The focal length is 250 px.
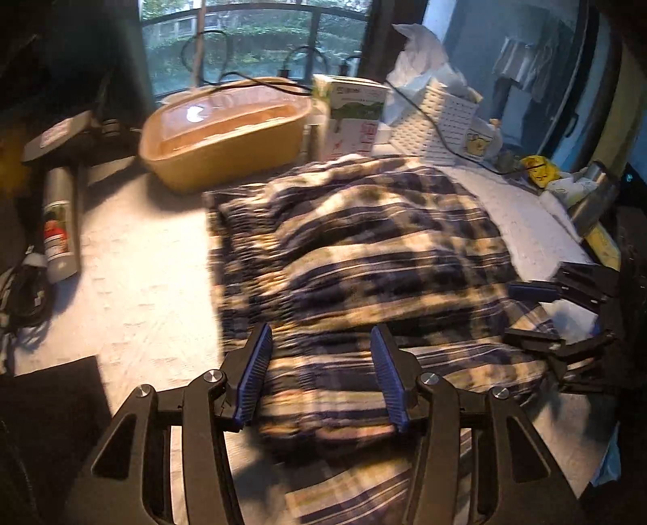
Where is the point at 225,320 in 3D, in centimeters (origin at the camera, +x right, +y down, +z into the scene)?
(-5.2, 2.9, 12.7)

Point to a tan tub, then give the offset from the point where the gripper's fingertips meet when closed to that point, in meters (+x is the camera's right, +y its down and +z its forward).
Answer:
(227, 133), offset (-0.078, -0.145, 0.043)

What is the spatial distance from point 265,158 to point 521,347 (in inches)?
10.69

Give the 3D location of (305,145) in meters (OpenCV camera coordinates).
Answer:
(-0.017, -0.128, 0.239)

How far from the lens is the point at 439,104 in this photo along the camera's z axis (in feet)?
0.786

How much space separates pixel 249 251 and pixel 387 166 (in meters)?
0.125

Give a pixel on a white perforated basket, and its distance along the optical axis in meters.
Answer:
(437, 120), 0.259 meters

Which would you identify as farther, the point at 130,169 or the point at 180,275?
the point at 130,169

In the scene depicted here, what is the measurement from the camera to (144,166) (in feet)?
0.763

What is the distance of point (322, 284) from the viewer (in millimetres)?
129

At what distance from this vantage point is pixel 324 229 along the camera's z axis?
140mm

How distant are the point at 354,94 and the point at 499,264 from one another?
0.669 ft

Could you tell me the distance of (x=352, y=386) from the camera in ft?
0.344

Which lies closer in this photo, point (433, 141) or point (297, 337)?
point (297, 337)

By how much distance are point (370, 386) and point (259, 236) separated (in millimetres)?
104

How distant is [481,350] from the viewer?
0.401 feet

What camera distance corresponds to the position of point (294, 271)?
0.134 meters

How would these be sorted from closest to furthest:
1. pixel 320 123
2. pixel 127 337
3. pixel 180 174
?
pixel 127 337, pixel 180 174, pixel 320 123

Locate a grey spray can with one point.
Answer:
(60, 225)

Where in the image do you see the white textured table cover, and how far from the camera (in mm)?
[141,282], 146 mm

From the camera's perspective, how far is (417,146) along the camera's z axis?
29.8 cm
